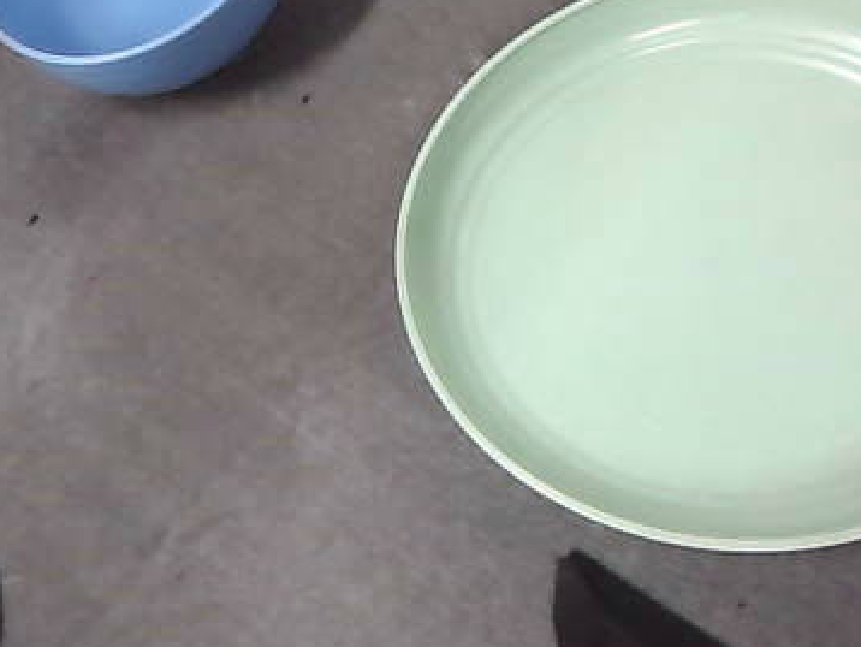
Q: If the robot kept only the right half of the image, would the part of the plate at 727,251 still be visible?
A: yes
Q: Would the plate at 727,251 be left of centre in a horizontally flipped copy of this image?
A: yes
